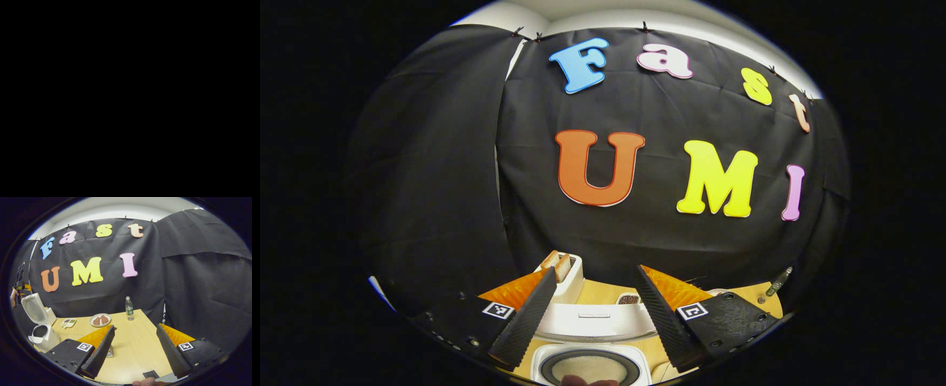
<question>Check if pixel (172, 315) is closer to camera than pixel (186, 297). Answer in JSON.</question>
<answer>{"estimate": false}</answer>
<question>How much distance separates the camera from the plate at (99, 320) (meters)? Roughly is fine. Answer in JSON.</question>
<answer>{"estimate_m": 0.68}</answer>
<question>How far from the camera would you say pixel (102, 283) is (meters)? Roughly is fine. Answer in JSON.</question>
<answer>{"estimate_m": 0.87}</answer>
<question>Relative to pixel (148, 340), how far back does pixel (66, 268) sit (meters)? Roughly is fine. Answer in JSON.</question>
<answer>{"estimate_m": 0.34}</answer>
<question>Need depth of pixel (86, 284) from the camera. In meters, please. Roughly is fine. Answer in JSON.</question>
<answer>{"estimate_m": 0.84}</answer>
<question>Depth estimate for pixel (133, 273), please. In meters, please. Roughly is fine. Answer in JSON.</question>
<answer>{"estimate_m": 0.91}</answer>
